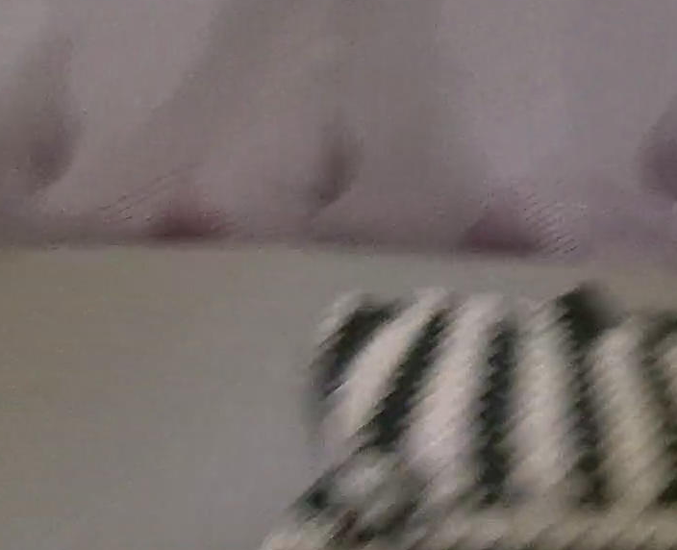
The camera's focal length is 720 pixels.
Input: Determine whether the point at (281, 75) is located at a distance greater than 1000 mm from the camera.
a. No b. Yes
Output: a.
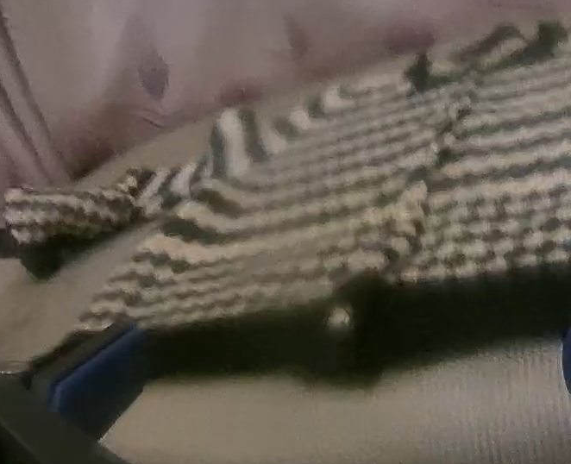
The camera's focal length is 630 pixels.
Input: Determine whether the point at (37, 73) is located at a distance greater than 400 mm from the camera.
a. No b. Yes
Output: b.
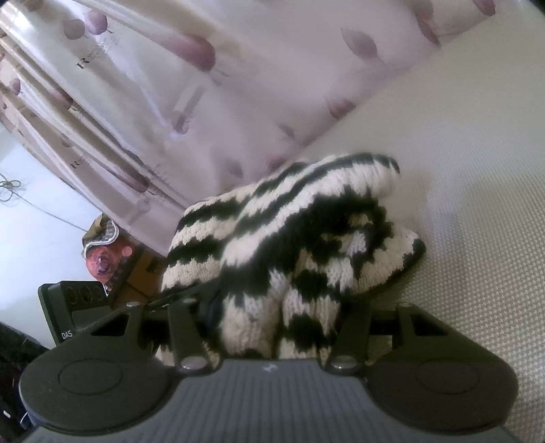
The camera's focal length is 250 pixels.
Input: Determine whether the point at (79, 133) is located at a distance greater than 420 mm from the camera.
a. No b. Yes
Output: b.
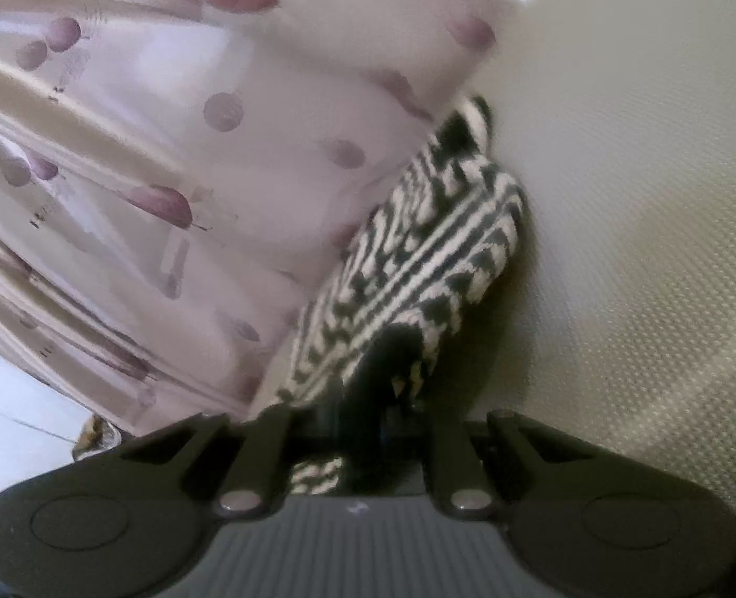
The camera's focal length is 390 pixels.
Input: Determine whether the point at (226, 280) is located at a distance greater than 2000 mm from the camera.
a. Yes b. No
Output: b.
